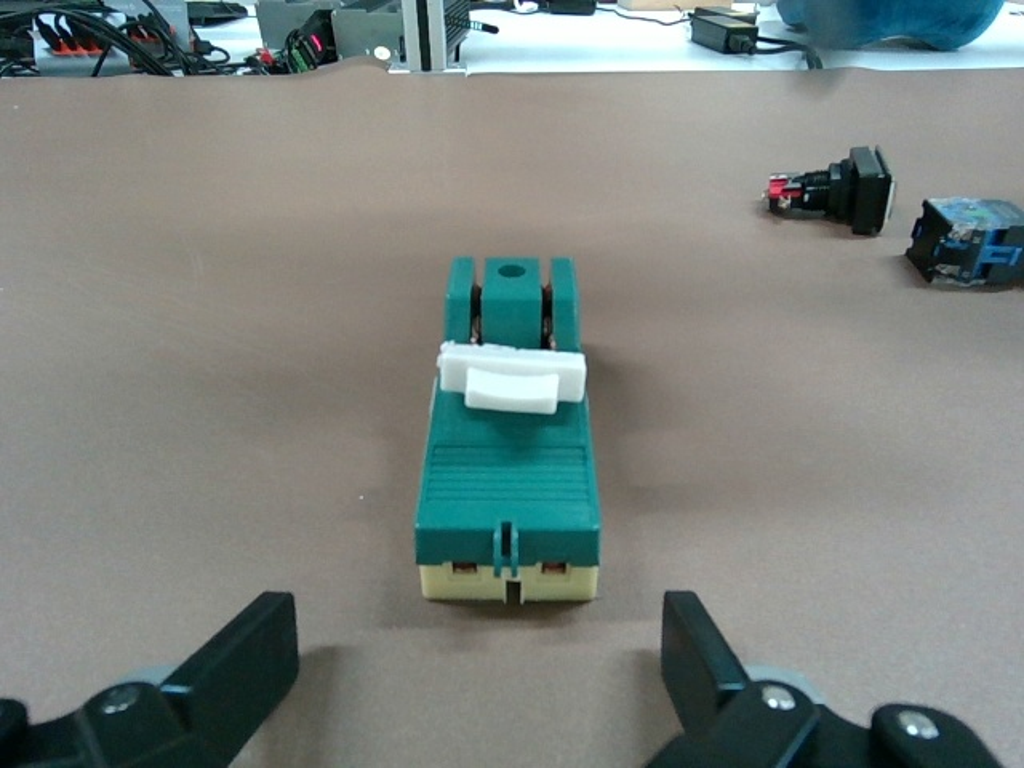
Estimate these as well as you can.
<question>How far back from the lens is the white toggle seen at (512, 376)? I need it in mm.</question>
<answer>Estimated at 169 millimeters.</answer>
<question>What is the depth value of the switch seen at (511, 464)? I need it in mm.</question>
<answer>Somewhere near 157 millimeters.</answer>
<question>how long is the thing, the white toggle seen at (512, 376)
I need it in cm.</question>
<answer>It measures roughly 4.0 centimeters.</answer>
